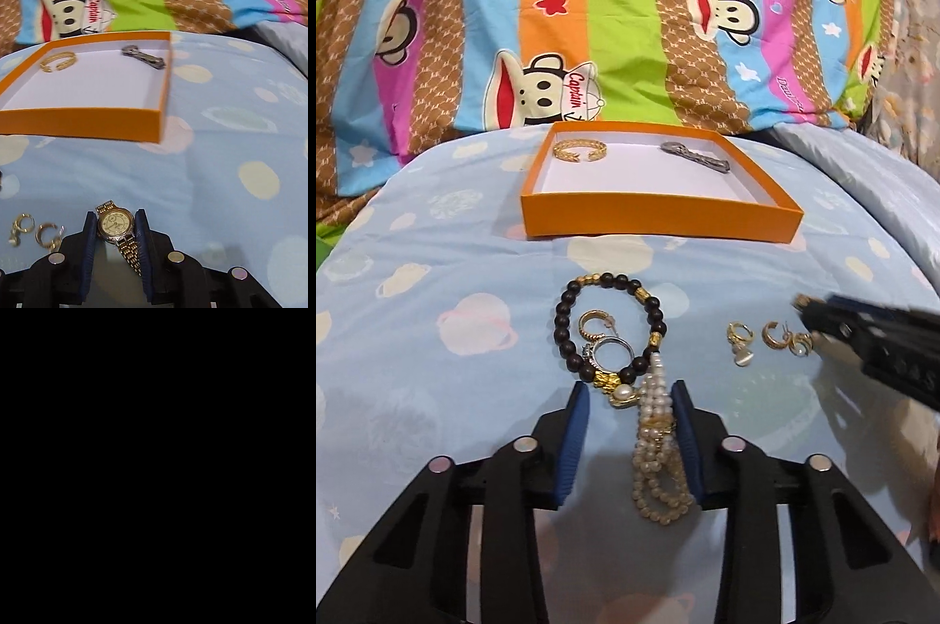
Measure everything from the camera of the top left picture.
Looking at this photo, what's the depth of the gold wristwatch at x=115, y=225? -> Around 4.5 in.
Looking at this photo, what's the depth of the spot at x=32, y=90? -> Around 9.4 in.
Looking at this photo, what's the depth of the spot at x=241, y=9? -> Around 14.3 in.
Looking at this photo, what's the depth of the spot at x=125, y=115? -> Around 5.8 in.
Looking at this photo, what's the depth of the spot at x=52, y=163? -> Around 6.1 in.
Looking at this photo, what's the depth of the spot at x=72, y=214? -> Around 5.0 in.
